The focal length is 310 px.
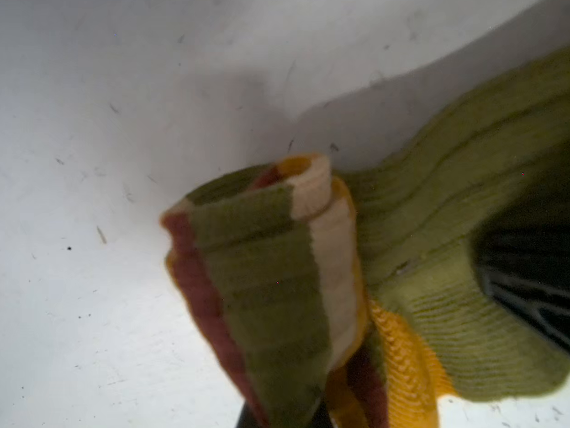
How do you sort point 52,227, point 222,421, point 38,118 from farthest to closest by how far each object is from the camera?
point 222,421 > point 52,227 > point 38,118

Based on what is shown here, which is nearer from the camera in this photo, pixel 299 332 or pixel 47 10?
pixel 299 332

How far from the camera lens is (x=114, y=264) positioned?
0.134 meters

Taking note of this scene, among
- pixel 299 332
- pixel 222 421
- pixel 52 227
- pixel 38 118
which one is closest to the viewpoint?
pixel 299 332

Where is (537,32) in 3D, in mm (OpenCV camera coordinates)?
(54, -36, 66)

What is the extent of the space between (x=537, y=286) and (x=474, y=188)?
0.079 ft

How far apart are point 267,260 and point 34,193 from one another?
0.124 metres

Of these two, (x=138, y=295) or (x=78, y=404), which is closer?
(x=138, y=295)

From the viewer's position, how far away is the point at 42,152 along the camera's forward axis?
4.55 inches

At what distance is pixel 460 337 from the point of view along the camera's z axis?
3.81 inches

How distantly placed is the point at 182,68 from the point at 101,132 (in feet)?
0.131

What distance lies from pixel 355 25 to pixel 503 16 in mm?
31

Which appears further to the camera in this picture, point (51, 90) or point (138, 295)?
point (138, 295)

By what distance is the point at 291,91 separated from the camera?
0.083m

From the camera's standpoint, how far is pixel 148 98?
9.4 cm

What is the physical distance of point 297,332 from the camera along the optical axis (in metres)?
0.062

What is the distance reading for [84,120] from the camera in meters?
0.104

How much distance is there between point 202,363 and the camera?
0.495ft

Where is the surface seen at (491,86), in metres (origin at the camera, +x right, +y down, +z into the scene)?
(0.047, -0.027, 0.070)

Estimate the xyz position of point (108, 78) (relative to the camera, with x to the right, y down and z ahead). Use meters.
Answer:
(-0.055, -0.039, 0.094)

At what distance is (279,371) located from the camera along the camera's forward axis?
6.4 cm

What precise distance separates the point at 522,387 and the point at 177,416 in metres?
0.171

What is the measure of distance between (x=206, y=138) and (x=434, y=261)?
76 millimetres
